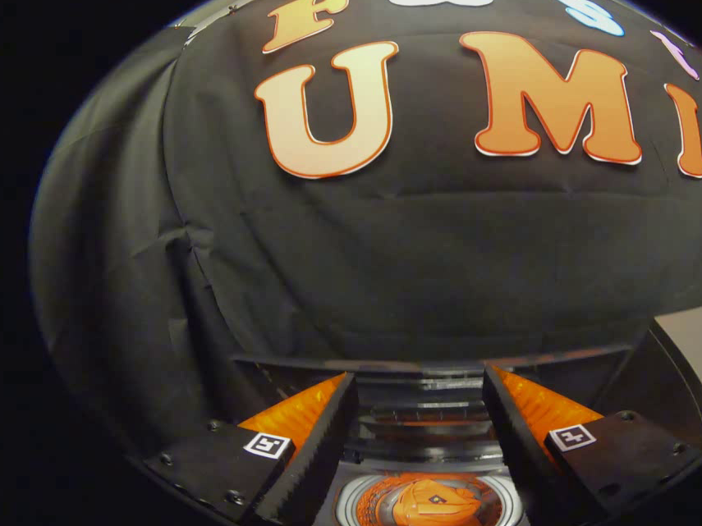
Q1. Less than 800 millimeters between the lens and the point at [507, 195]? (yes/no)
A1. Yes

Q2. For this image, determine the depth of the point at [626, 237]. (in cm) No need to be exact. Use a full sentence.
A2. Looking through the camera, the point at [626, 237] is about 32 centimeters away.

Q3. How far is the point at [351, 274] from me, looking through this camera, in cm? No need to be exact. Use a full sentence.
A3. In this image, the depth of the point at [351, 274] is roughly 58 centimeters.

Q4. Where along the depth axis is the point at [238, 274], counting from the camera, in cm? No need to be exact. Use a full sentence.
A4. Looking through the camera, the point at [238, 274] is about 64 centimeters away.

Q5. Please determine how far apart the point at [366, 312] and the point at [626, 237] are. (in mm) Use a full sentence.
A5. A straight line from the point at [366, 312] to the point at [626, 237] would be 641 millimeters long.

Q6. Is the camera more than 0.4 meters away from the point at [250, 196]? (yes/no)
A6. Yes

